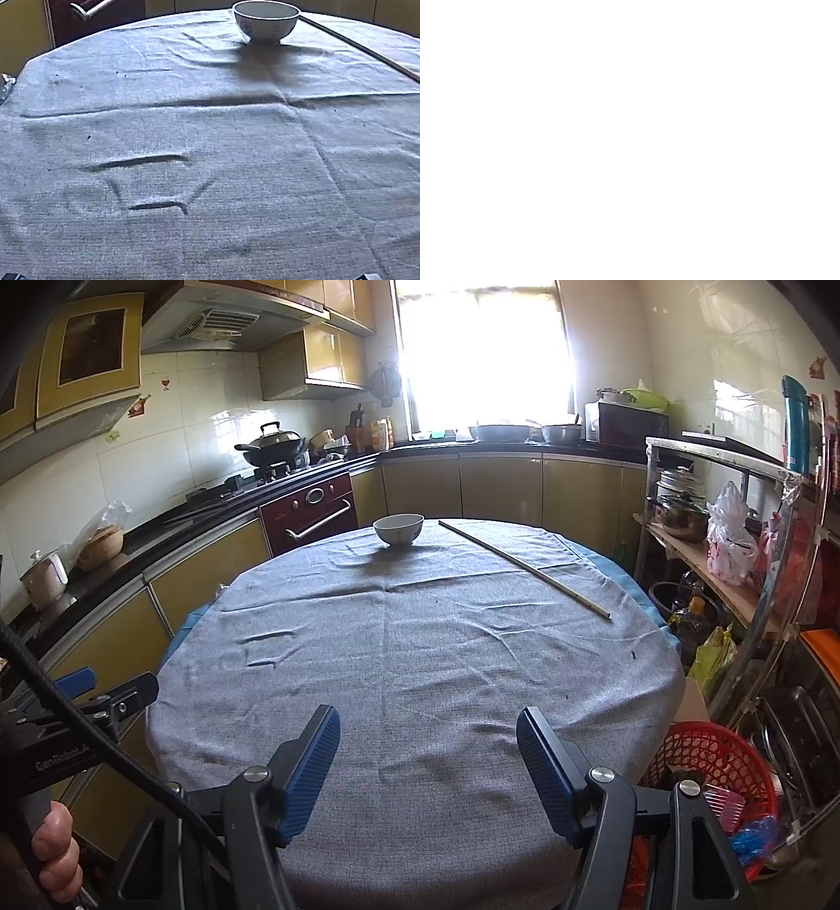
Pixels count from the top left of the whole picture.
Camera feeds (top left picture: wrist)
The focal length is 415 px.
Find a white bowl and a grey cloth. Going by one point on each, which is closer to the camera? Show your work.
White bowl: at (266, 21), depth ≈ 63.6 cm
Grey cloth: at (189, 240), depth ≈ 34.0 cm
Depths: 34.0 < 63.6
Closer: grey cloth
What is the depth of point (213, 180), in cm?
40.0
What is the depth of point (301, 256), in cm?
32.2
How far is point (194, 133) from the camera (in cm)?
46.7
